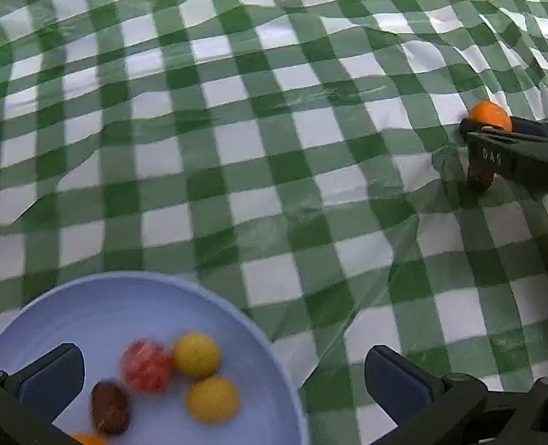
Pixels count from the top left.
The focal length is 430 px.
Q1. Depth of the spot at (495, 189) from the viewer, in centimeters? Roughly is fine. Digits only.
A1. 30

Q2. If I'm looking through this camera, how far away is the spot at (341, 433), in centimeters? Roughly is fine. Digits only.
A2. 22

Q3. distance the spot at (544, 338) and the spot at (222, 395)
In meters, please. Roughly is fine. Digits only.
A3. 0.21

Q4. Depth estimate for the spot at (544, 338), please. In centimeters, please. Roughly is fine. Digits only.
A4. 24

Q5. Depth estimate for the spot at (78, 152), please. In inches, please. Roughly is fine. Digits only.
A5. 12

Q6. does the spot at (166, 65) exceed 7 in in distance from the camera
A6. Yes.

